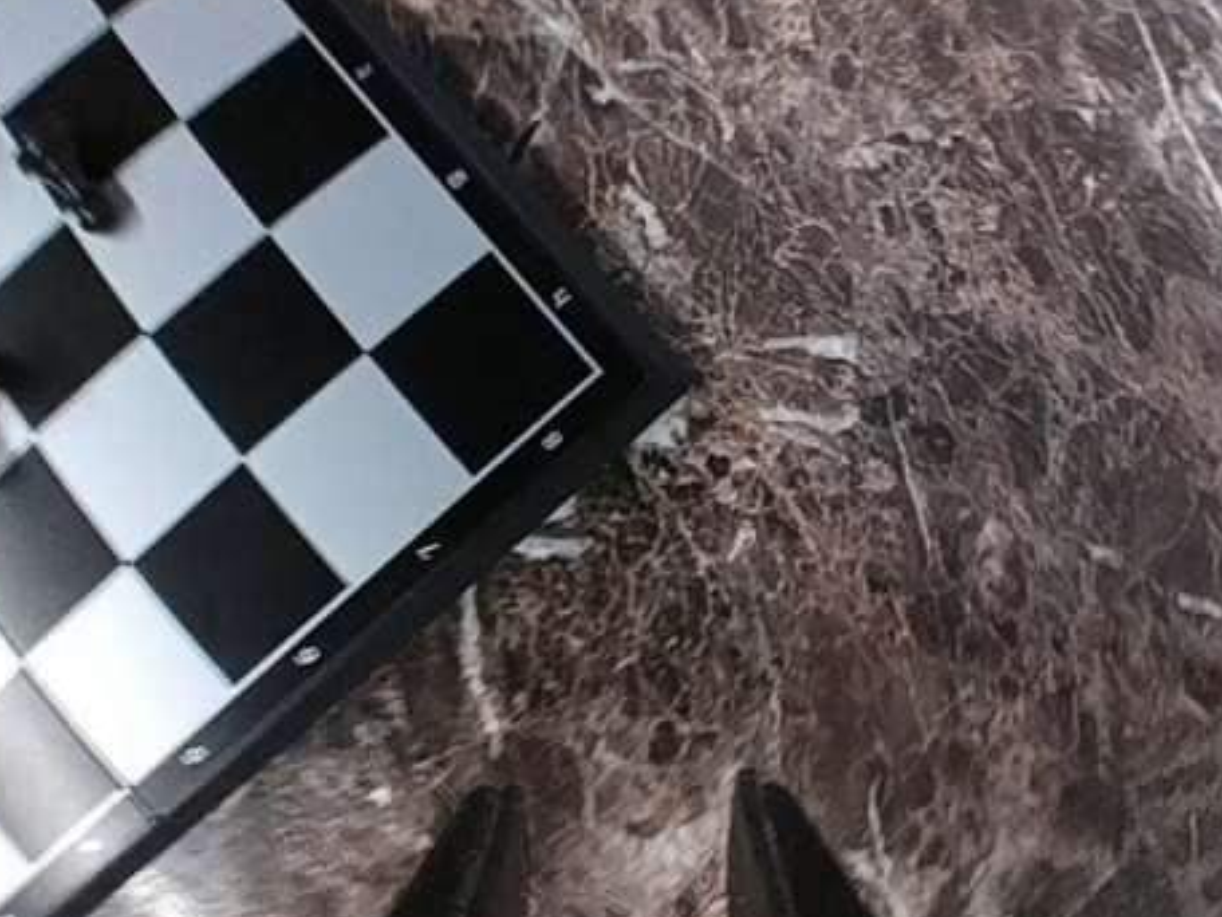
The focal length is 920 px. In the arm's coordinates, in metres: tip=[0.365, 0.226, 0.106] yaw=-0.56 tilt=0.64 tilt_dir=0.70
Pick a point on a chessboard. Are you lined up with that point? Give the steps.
Chessboard: at (293, 398)
Spot straight below the gripper: (529, 677)
Offset right in the image ≈ -0.047 m
Offset up in the image ≈ 0.057 m
Image right, in the arm's axes = (cos(yaw), sin(yaw)) = (cos(-0.56), sin(-0.56)) = (0.847, -0.531)
Image up, in the arm's axes = (-sin(yaw), cos(yaw)) = (0.531, 0.847)
Move = offset right × image right + offset up × image up = -0.047 × (0.847, -0.531) + 0.057 × (0.531, 0.847) = (-0.010, 0.073) m
Goal = tip + move = (0.365, 0.226) + (-0.010, 0.073) = (0.355, 0.299) m
Distance to move = √((-0.010)² + 0.073²) = 0.074 m
Lined up (within 0.02 m)? 0.074 ≥ 0.02, so no
